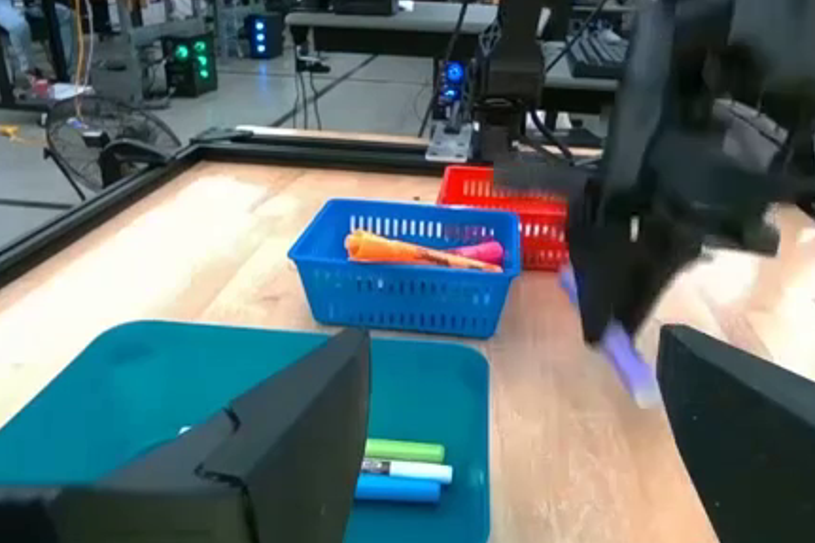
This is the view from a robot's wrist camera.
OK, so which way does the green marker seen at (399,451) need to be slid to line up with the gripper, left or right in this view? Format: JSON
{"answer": "right"}
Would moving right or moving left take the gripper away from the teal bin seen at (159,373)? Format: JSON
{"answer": "right"}
